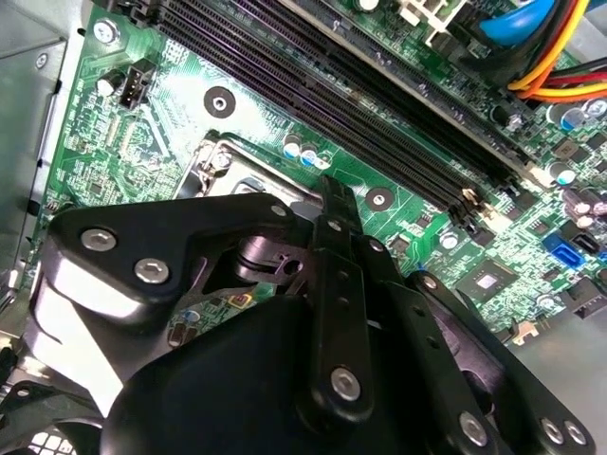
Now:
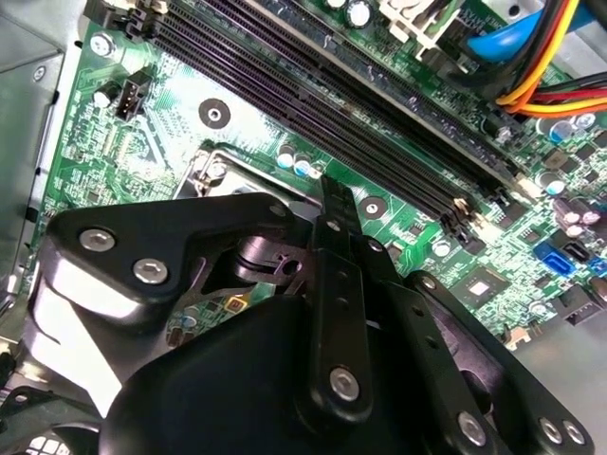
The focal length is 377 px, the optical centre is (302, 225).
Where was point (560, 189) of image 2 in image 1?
[570, 179]
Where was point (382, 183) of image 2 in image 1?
[389, 173]
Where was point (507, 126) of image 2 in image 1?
[518, 114]
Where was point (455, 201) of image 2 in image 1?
[464, 191]
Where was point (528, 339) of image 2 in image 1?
[536, 334]
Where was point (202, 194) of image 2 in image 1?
[206, 187]
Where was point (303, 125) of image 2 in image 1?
[309, 114]
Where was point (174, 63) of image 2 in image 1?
[179, 51]
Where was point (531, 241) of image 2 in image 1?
[540, 232]
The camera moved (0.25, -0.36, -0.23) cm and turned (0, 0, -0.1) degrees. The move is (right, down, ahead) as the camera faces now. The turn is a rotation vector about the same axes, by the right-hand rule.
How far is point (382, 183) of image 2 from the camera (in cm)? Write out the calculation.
Same point in image 1: (389, 173)
Lens distortion: small
Without the rotation = (389, 173) rotated by (0, 0, 0.1) degrees = (389, 173)
Disparity in y = 173 - 183 = -10 px
Pixels from centre = 173 - 225 = -52 px
Depth = (focal length × move down - pixels from centre × move ahead) / disparity = (377 × (-0.36) - (-52) × (-0.23)) / (-10) = (-135.72 - 11.96) / (-10) = -147.68 / (-10) = 14.8 cm
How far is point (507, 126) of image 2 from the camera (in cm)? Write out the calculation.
Same point in image 1: (518, 114)
Lens distortion: small
Without the rotation = (518, 114) rotated by (0, 0, 0.1) degrees = (518, 114)
Disparity in y = 114 - 126 = -12 px
Pixels from centre = 114 - 225 = -111 px
Depth = (focal length × move down - pixels from centre × move ahead) / disparity = (377 × (-0.36) - (-111) × (-0.23)) / (-12) = (-135.72 - 25.53) / (-12) = -161.25 / (-12) = 13.4 cm
